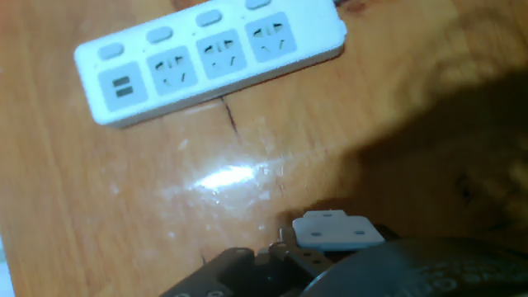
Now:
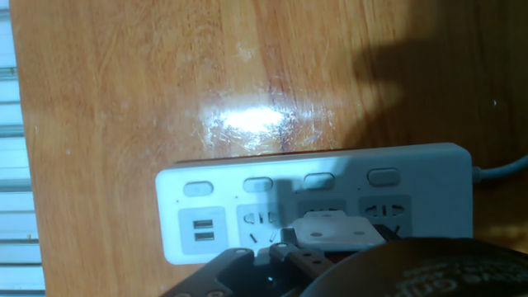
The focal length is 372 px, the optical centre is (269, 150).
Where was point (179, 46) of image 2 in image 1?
out of view
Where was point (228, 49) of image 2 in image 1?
out of view
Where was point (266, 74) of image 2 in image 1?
out of view
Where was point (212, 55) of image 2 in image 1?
out of view
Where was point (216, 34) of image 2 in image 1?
out of view
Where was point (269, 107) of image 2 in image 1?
out of view
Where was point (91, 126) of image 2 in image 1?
out of view
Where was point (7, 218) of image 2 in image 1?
out of view
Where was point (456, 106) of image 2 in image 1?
out of view
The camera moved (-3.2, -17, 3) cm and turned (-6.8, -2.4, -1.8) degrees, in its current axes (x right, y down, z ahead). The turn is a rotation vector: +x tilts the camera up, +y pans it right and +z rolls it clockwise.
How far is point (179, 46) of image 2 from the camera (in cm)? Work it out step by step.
Match in image 1: out of view, so can't triangulate
Estimated depth ≈ 28.1 cm
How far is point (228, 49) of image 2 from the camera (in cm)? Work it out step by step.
Match in image 1: out of view, so can't triangulate
Estimated depth ≈ 27.8 cm
